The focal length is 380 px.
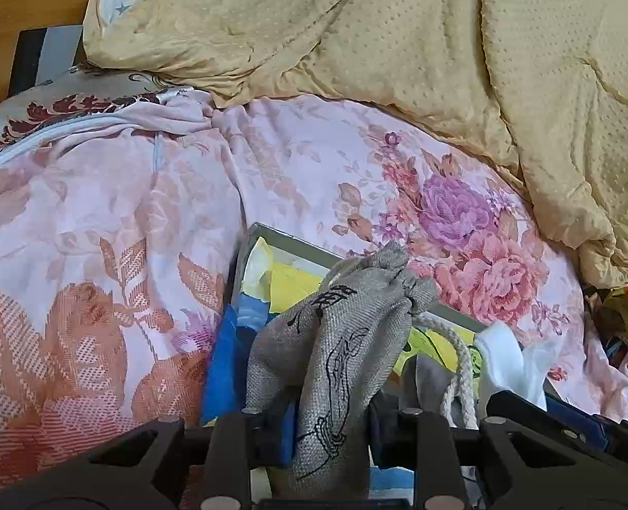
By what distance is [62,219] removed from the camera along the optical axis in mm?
168

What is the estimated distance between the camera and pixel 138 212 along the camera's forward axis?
0.212 meters

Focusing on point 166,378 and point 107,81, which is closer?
point 166,378

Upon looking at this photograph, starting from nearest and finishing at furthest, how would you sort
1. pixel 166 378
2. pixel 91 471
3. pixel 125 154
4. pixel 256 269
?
pixel 91 471
pixel 166 378
pixel 125 154
pixel 256 269

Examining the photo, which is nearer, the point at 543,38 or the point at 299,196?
the point at 299,196

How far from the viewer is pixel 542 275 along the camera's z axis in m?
0.524

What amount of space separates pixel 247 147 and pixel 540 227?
464 millimetres

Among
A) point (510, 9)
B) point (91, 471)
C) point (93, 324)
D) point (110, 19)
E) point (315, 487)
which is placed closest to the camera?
point (91, 471)

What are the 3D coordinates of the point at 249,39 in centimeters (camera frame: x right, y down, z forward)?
(-10.4, -34.4, 53.2)

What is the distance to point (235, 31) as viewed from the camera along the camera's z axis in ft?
1.753

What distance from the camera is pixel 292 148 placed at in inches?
17.41

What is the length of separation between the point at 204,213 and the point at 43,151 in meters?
0.128

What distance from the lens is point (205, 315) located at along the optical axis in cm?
20.3

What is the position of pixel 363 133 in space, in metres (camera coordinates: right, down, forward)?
(0.065, -0.165, 0.498)

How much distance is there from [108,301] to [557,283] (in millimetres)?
623

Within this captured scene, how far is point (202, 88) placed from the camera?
1.509ft

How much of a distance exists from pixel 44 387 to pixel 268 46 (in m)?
0.562

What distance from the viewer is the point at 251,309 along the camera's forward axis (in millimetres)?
235

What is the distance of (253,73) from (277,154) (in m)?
0.172

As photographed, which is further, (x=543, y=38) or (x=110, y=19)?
(x=543, y=38)

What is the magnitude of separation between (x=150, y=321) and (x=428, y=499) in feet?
0.555

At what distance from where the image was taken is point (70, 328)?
0.461 ft

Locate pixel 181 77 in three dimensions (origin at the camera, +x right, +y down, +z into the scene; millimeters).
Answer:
(-172, -235, 441)
